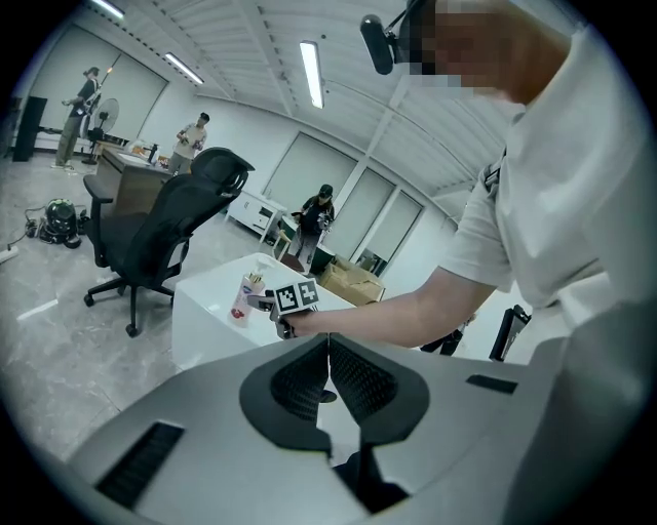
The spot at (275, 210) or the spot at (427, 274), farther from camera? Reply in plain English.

Looks like the spot at (427, 274).

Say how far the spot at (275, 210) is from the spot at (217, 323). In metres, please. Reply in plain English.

~2.62m

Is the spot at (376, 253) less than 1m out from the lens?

nope

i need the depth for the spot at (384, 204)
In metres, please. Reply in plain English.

3.20m from the camera.

